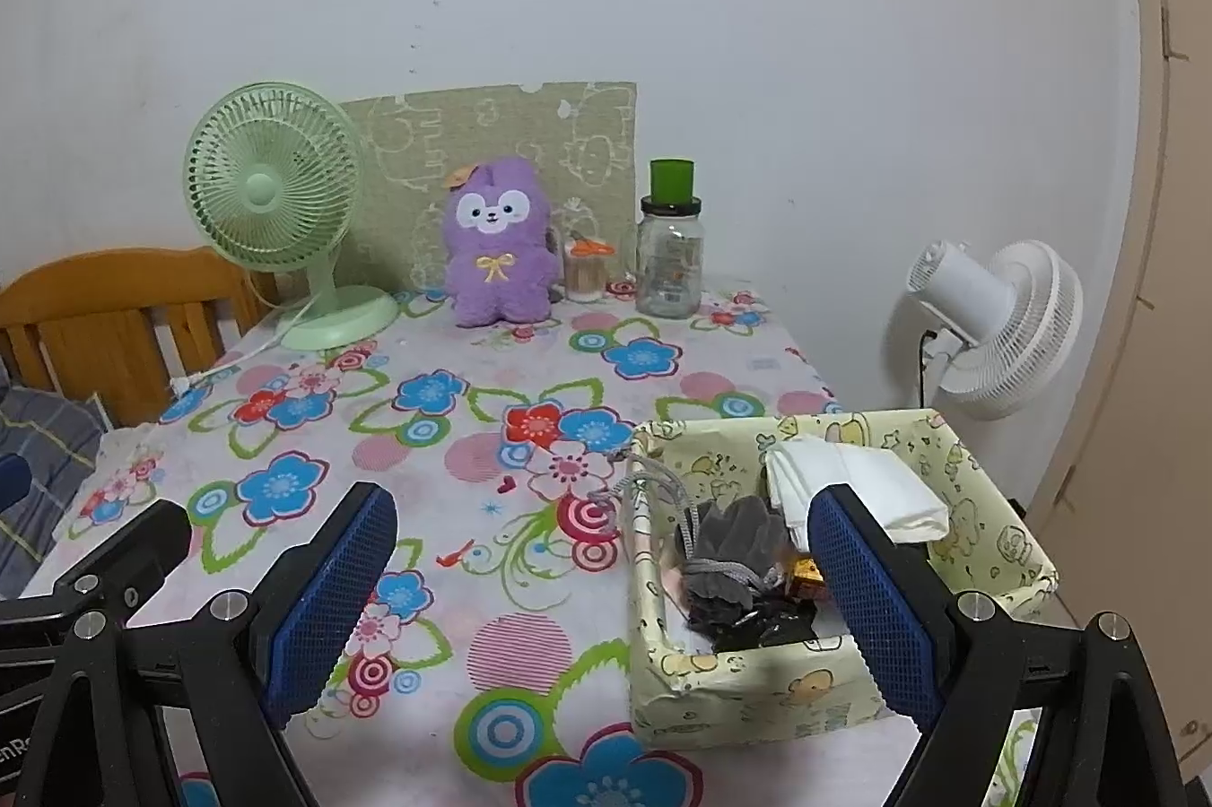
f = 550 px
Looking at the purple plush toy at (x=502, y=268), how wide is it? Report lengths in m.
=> 0.126 metres
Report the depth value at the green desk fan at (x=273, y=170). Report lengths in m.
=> 0.477 metres
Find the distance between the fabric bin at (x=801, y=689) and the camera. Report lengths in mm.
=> 166 millimetres
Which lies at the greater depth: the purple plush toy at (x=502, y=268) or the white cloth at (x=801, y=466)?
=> the purple plush toy
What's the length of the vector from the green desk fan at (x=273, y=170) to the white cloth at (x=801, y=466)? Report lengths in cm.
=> 54.1 centimetres
